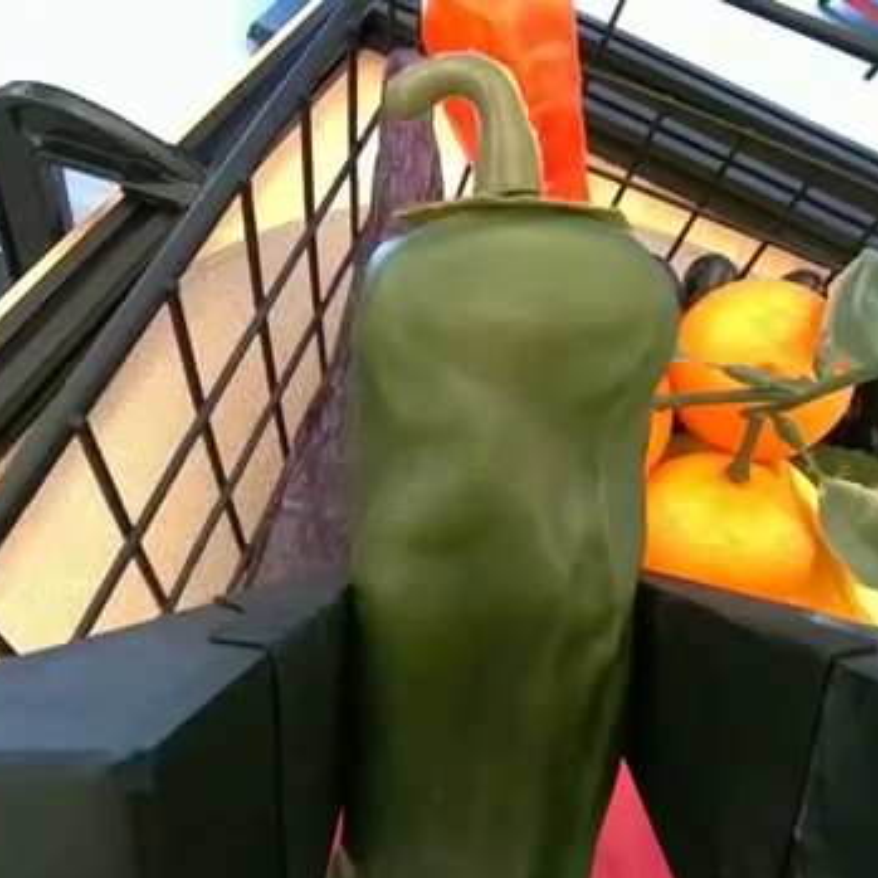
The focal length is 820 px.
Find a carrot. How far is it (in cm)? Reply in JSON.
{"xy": [539, 61], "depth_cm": 21.8}
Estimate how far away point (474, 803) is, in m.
0.090
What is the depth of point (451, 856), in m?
0.091
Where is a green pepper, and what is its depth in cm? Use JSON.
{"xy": [511, 378], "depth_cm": 8.8}
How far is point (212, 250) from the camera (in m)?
0.303
